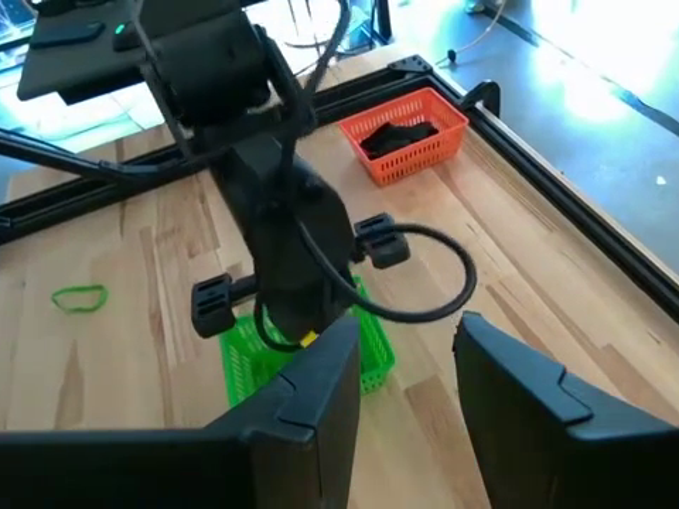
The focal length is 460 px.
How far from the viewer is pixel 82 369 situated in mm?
536

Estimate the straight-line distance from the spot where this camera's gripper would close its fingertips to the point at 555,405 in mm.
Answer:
48

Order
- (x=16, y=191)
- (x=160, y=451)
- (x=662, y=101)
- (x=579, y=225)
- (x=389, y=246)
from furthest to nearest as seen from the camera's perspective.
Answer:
(x=662, y=101)
(x=16, y=191)
(x=579, y=225)
(x=389, y=246)
(x=160, y=451)

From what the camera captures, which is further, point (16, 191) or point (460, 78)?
point (460, 78)

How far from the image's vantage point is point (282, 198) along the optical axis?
24.5 cm

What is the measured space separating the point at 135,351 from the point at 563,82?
2.306 m

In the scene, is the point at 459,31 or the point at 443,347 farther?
the point at 459,31

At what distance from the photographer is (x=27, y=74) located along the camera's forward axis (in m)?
0.943

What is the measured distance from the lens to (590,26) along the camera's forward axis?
96.67 inches

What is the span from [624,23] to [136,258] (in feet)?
9.381

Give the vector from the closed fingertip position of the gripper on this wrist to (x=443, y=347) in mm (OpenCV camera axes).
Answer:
(89, 76, 358)

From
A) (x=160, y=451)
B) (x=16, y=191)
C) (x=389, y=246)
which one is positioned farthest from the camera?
(x=16, y=191)

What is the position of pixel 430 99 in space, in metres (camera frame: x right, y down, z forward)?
(0.137, -0.230, 0.675)

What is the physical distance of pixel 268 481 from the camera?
0.122ft

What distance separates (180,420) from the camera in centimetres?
47.3

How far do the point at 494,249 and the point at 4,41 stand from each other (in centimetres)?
341.1

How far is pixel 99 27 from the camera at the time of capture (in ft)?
3.329

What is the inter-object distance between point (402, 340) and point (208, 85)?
0.316m

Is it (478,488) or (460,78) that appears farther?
(460,78)

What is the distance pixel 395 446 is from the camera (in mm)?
413

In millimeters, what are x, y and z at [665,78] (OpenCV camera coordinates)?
(1528, -827, 2036)

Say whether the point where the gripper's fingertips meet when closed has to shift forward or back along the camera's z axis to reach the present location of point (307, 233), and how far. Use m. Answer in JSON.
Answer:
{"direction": "forward", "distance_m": 0.150}

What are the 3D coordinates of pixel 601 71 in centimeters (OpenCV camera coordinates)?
(129.3, -90.3, 216.6)

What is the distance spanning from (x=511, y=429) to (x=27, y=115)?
327.9cm

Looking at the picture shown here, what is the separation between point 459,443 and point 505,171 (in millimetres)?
371

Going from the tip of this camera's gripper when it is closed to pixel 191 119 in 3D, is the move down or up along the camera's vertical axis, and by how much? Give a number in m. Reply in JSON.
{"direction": "up", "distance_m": 0.099}

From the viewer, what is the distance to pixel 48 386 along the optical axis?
0.530 m
